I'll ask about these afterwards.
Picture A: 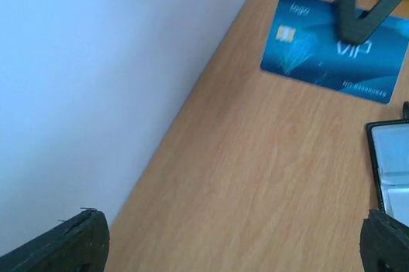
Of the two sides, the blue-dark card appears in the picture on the right.
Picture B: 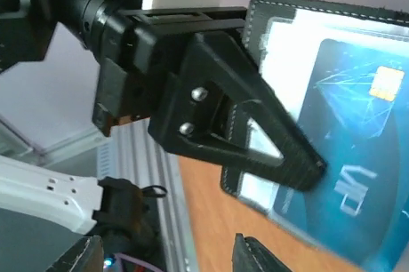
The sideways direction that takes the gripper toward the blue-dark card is right.
